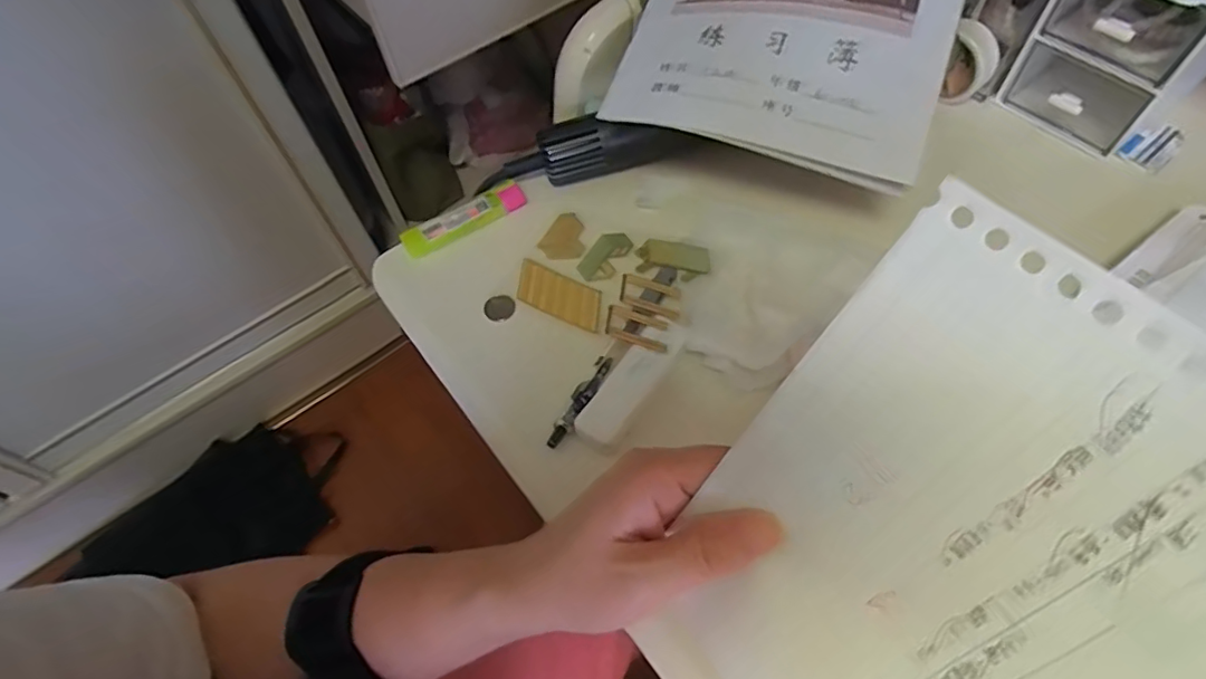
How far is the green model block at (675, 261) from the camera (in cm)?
36.2
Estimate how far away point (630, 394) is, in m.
0.31
